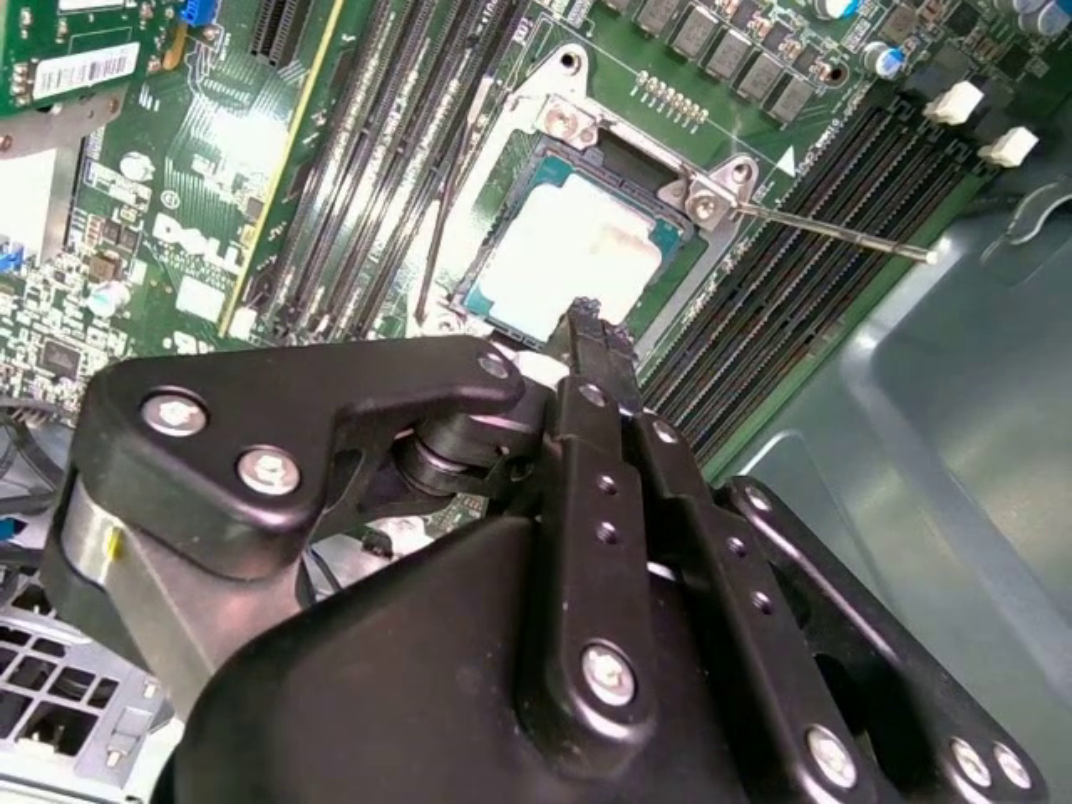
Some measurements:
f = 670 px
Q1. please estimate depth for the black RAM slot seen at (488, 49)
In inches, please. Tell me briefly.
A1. 6.6 in from the camera.

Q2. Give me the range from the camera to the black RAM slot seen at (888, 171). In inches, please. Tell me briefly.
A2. Depth: 7.1 in.

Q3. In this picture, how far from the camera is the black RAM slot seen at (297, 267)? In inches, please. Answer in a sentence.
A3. I'd say 7.8 in.

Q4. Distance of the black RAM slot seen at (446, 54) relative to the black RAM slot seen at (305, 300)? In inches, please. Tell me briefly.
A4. roughly 3.2 in

